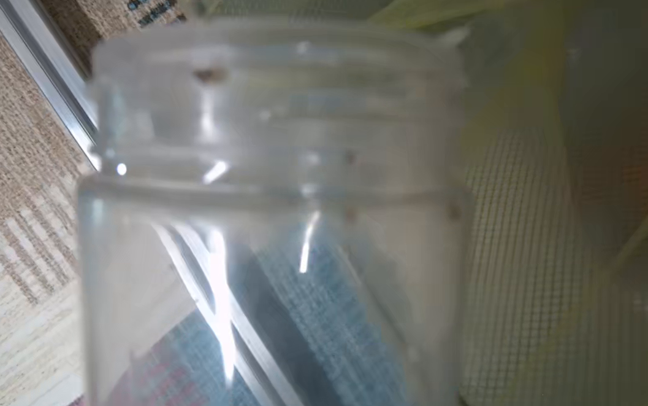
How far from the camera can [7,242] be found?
27.3cm

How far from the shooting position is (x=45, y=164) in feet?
0.910

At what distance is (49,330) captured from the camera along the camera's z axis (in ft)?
0.931

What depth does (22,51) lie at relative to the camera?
0.269 metres

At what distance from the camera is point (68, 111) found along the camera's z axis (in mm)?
278

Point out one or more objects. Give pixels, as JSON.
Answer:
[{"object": "open jar", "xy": [273, 233]}]

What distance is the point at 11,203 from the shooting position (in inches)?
10.73

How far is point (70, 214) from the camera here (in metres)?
0.280
